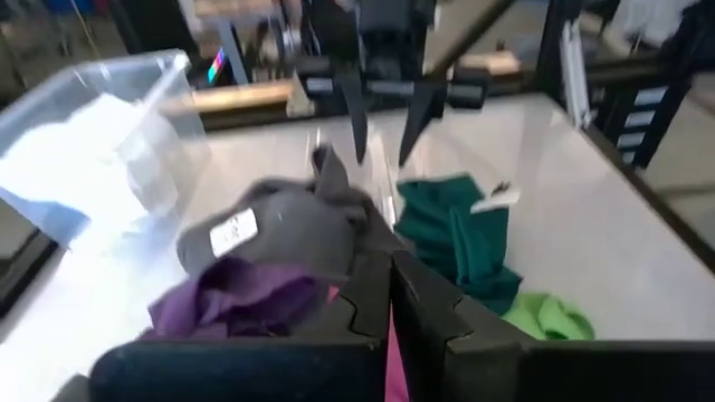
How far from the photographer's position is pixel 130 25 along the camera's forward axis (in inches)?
100.14

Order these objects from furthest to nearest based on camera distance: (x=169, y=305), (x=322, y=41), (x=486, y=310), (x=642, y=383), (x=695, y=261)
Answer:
(x=322, y=41), (x=695, y=261), (x=169, y=305), (x=486, y=310), (x=642, y=383)

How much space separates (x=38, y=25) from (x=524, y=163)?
4679mm

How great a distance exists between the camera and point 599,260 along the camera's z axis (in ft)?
1.186

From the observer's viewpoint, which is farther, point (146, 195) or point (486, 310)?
point (146, 195)

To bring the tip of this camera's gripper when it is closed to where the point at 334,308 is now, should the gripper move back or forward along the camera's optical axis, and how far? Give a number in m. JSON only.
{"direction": "back", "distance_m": 0.042}

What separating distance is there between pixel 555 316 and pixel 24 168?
510 mm

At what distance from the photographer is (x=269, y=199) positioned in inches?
14.94

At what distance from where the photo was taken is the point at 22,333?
375 mm

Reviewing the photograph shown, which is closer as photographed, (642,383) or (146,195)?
(642,383)

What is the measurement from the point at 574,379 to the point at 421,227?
0.341m

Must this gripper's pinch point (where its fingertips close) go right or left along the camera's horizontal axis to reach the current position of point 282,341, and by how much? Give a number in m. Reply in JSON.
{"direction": "left", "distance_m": 0.018}

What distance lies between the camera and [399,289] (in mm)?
87

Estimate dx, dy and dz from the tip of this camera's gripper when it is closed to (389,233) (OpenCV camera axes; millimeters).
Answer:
(22, 14, 295)

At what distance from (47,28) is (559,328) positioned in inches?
188.52

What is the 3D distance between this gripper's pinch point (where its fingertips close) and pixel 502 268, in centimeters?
24.2

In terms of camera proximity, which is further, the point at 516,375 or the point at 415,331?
the point at 415,331

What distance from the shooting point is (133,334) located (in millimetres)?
360

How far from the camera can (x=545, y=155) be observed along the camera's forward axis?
496 millimetres

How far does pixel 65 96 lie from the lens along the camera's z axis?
0.493 meters

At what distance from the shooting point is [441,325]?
6.3 centimetres

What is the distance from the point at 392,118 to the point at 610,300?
407 millimetres

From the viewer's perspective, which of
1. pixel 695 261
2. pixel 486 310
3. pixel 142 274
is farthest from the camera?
pixel 142 274

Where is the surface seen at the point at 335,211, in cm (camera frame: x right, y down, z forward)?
(-2.5, 0.8, 36.8)

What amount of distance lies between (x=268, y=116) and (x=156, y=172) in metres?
0.250

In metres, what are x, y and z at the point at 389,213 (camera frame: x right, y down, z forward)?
(0.036, 0.012, 0.446)

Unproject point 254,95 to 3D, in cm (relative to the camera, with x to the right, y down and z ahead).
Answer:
(-20.9, -21.4, 71.2)
